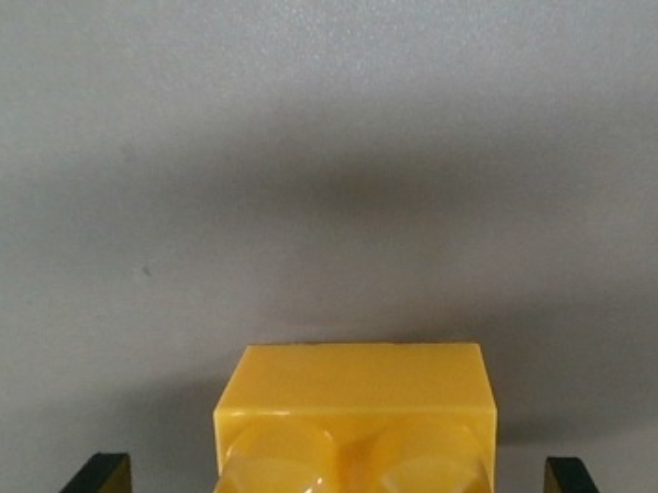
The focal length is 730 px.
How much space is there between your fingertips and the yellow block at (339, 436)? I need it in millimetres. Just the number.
9
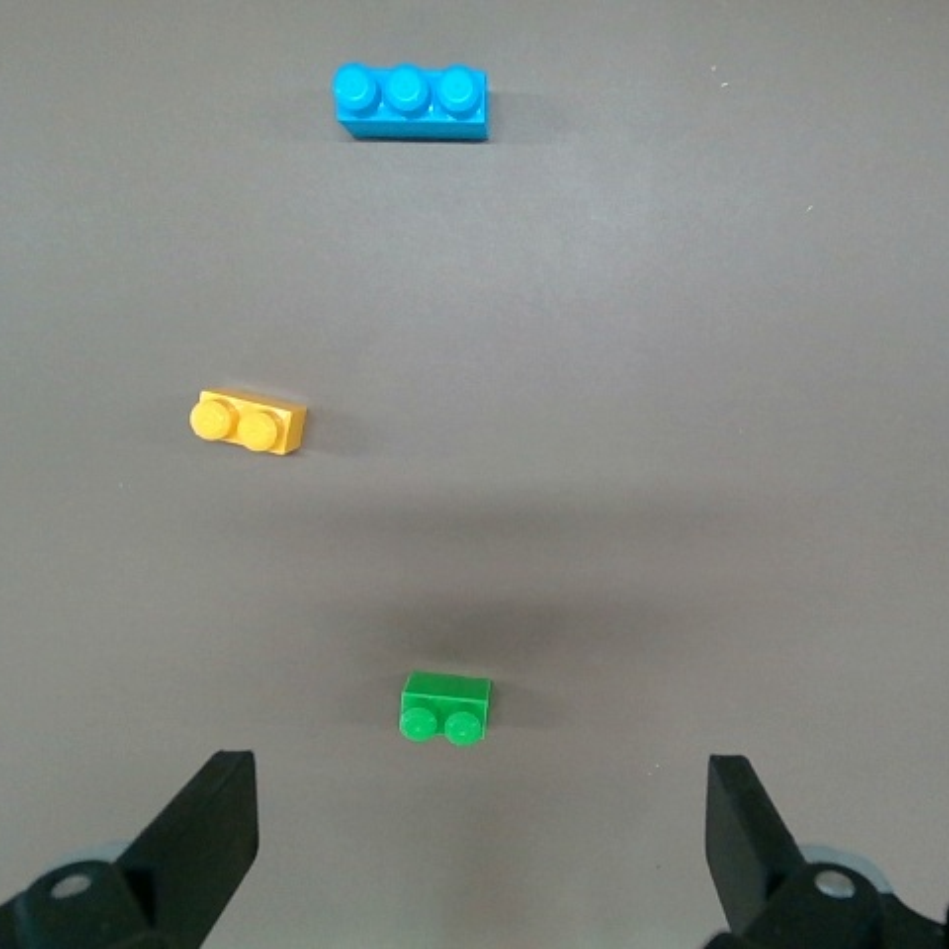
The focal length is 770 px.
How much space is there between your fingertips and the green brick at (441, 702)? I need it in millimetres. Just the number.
407
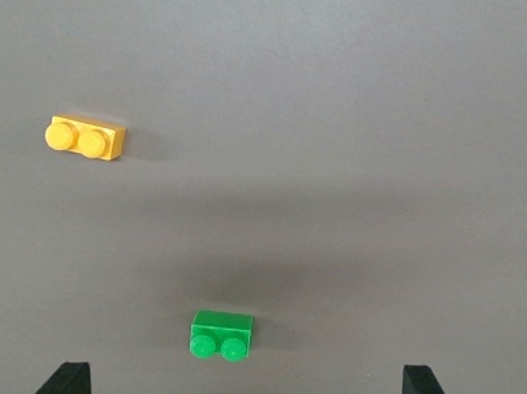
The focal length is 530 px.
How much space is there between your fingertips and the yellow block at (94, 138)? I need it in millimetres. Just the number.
399
